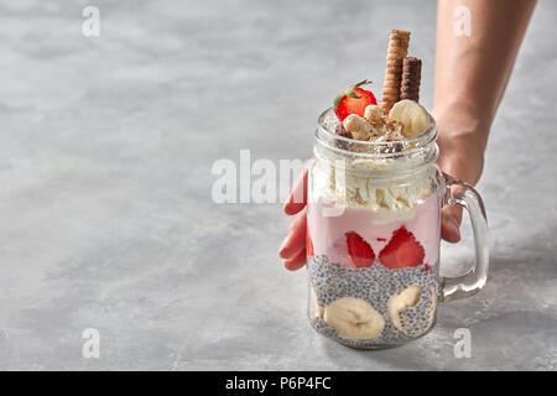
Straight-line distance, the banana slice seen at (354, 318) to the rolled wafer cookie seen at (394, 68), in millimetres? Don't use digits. one hundred fifty-three millimetres
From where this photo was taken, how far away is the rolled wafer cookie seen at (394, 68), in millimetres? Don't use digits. eight hundred sixty-two millimetres
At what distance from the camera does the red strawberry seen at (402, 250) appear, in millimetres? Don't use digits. eight hundred thirty-four millimetres
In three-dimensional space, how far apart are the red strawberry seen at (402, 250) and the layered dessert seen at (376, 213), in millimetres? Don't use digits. thirty millimetres
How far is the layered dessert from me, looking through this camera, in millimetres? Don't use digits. eight hundred twenty-two millimetres
